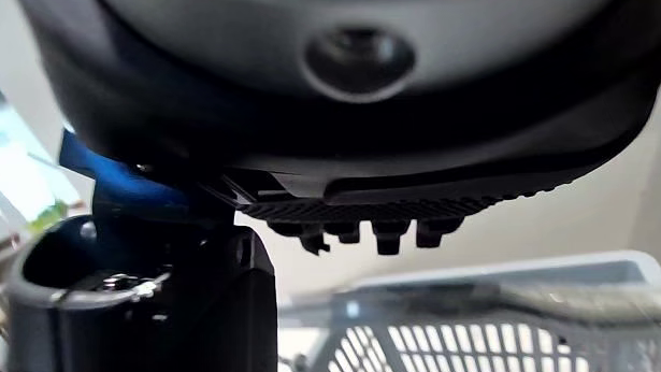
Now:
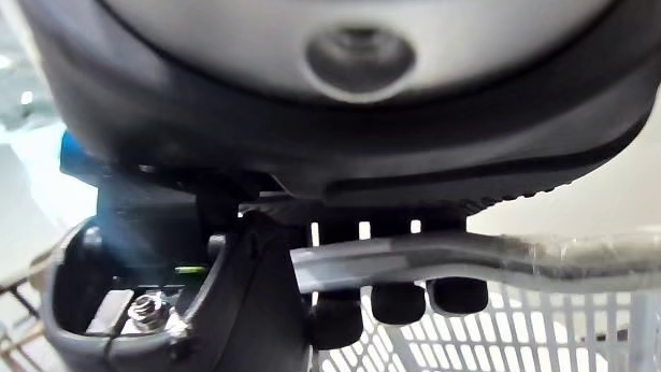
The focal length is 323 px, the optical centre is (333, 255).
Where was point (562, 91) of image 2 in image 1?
on the gripper
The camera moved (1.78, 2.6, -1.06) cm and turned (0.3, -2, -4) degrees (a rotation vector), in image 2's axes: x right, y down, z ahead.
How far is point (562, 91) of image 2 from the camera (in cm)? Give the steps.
Same point in image 1: it moves with the camera, so can't triangulate
Depth by eye: about 4.6 cm
